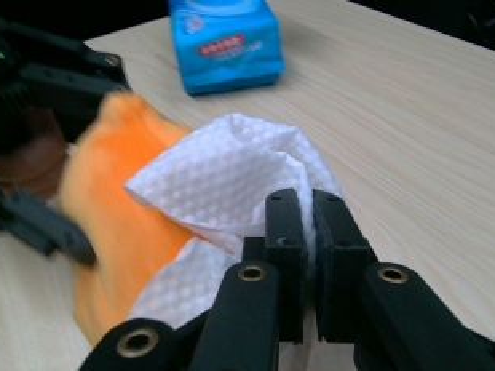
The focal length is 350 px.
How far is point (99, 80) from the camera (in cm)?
16.5
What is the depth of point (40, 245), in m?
0.13
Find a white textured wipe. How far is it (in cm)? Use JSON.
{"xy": [246, 157], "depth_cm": 10.4}
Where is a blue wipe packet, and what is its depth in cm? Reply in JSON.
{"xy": [225, 29], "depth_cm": 34.9}
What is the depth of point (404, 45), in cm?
45.8
